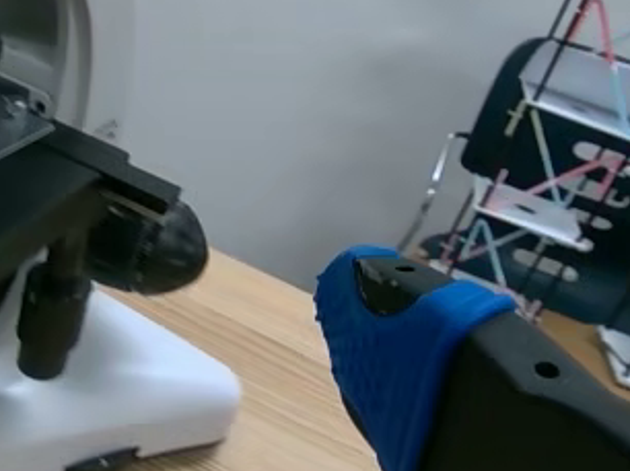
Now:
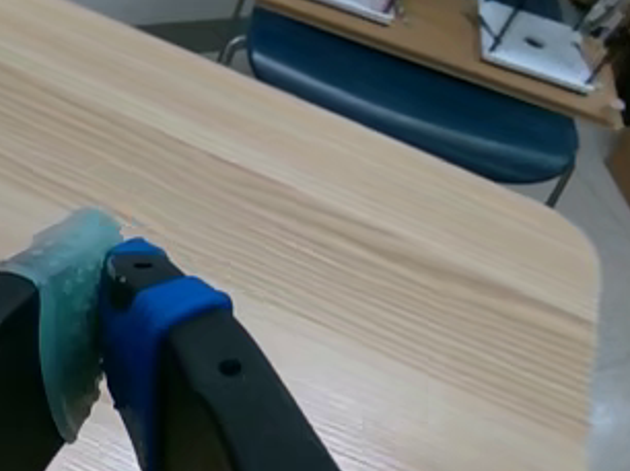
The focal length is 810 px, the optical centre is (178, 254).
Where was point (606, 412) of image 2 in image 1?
out of view
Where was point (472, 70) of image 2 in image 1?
[610, 393]
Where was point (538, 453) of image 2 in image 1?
out of view
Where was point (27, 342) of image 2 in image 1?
on the gripper
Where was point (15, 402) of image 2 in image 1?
on the gripper
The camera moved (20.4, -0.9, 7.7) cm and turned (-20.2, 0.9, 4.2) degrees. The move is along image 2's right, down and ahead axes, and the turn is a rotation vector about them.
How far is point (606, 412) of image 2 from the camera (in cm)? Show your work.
Same point in image 1: out of view, so can't triangulate
Depth by eye ≈ 130.7 cm
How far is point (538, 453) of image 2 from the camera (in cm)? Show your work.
Same point in image 1: out of view, so can't triangulate
Depth by eye ≈ 38.0 cm
